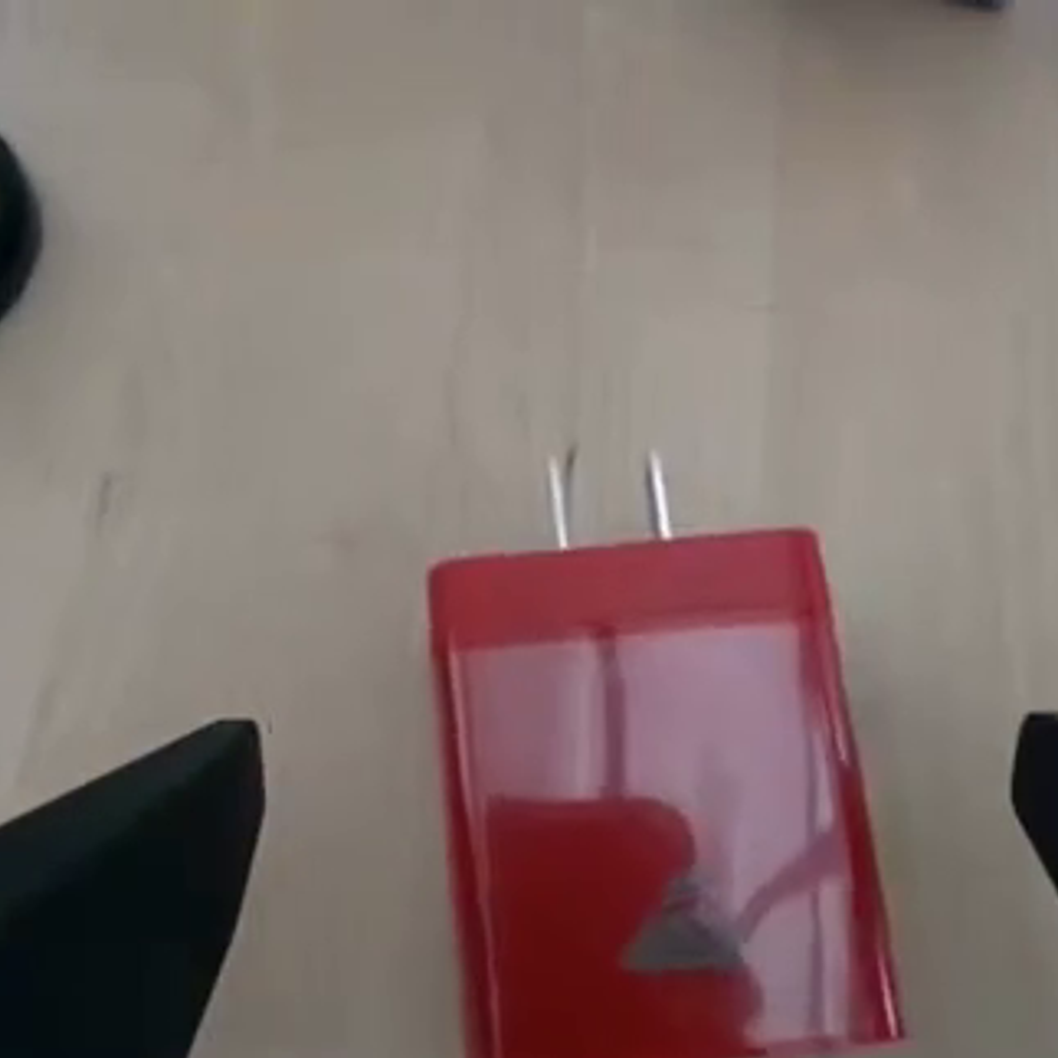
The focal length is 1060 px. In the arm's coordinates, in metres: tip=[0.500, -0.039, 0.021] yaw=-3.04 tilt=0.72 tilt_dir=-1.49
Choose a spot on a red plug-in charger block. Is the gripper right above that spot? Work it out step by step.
Red plug-in charger block: pixel (656, 804)
Where the gripper would land: (652, 773)
Gap right in the picture ≈ 0.001 m
Gap up in the picture ≈ -0.003 m
Picture right, in the arm's axes = (cos(yaw), sin(yaw)) = (cos(-3.04), sin(-3.04)) = (-0.995, -0.101)
Picture up, in the arm's axes = (-sin(yaw), cos(yaw)) = (0.101, -0.995)
Move = gap right · picture right + gap up · picture up = 0.001 · (-0.995, -0.101) + (-0.003) · (0.101, -0.995) = (-0.001, 0.003) m
Goal = tip + move = (0.500, -0.039) + (-0.001, 0.003) = (0.499, -0.036) m
Distance to move = √((-0.001)² + 0.003²) = 0.003 m
Lined up (within 0.02 m)? 0.003 < 0.02, so yes
